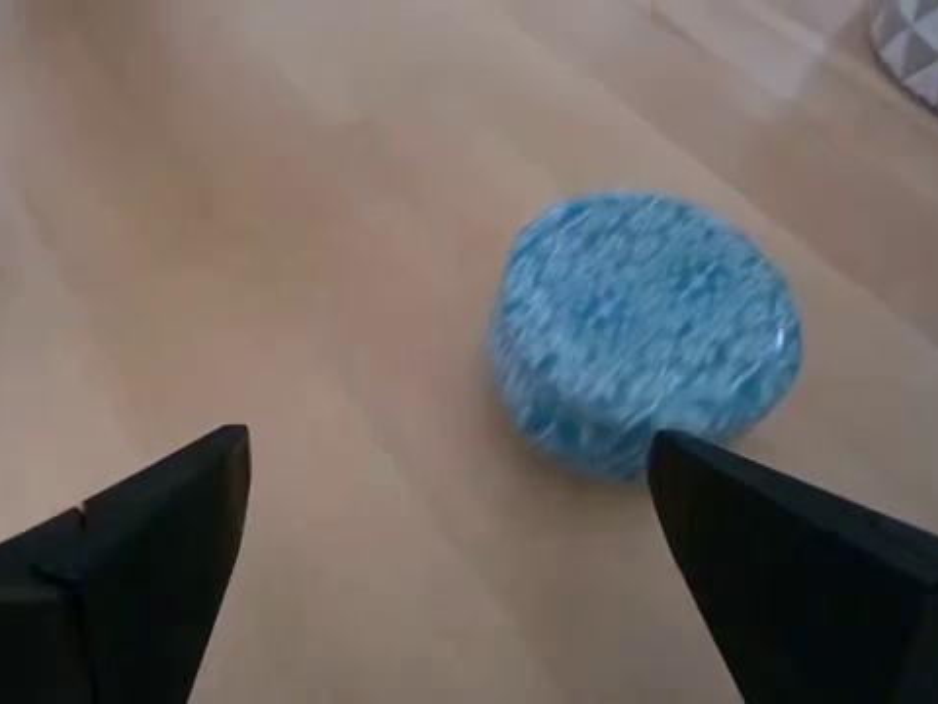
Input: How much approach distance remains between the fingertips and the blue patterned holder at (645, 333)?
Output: 0.022 metres
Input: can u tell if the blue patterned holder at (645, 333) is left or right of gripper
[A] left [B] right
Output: [B]
